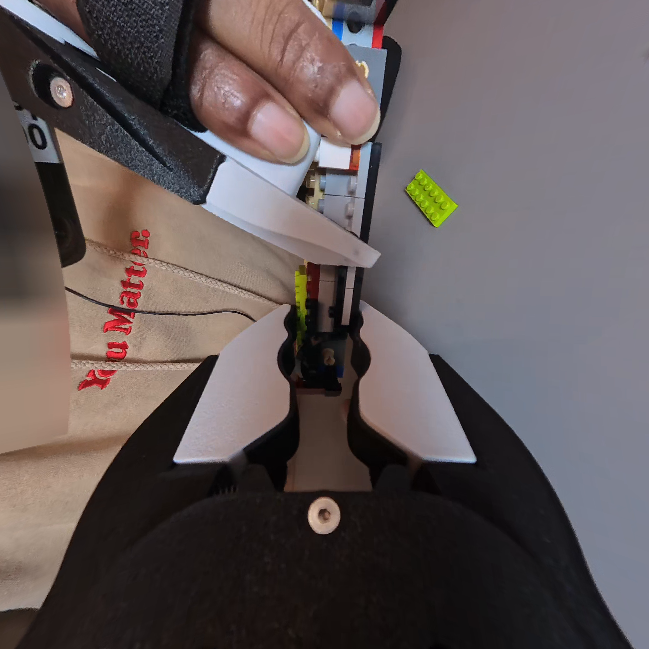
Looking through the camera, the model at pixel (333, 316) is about 113 mm away.
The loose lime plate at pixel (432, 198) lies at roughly 176 mm from the camera.
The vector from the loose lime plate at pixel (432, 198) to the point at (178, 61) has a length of 155 mm.
